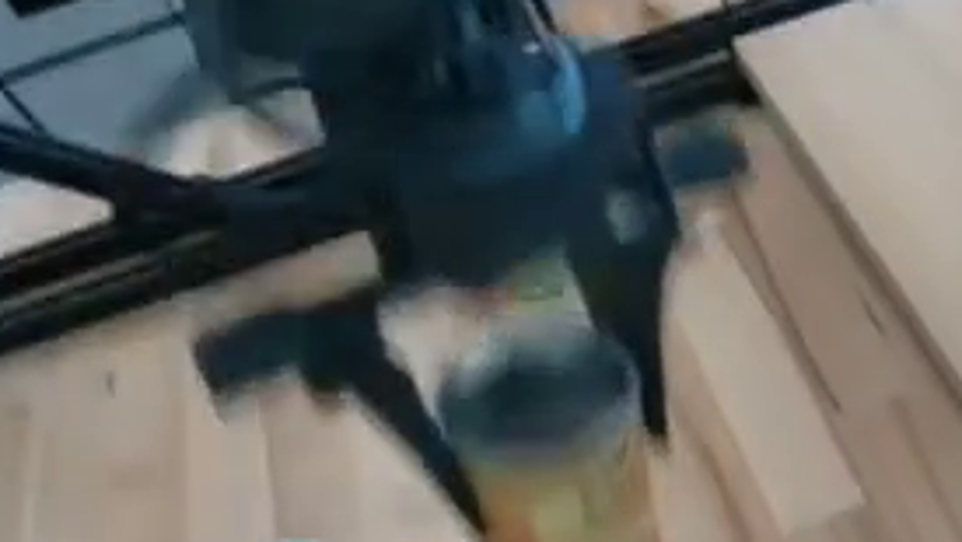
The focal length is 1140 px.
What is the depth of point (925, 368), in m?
0.556
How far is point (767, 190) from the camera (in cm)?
65.8
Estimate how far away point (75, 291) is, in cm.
70.2
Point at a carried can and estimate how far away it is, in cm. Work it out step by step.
Pixel: (543, 396)
Edges: (479, 503), (646, 450)
Span in the image = sqrt((646 - 479)^2 + (503 - 450)^2) = 175 px
Real span: about 5.8 cm
Depth = focal length * real span / span in the image = 1140 * 5.8 / 175 = 37.8 cm
